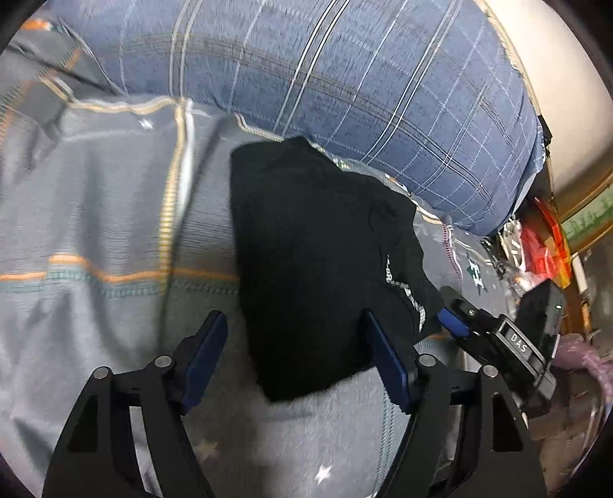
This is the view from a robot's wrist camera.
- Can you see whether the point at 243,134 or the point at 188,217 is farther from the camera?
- the point at 243,134
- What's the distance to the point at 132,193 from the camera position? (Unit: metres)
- 0.139 metres
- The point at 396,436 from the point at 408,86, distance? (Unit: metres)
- 0.434 metres
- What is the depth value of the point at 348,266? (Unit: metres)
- 0.140 metres
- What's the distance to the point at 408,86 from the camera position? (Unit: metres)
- 0.257 metres
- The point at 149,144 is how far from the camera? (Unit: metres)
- 0.166 metres
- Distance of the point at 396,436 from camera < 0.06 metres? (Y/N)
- N
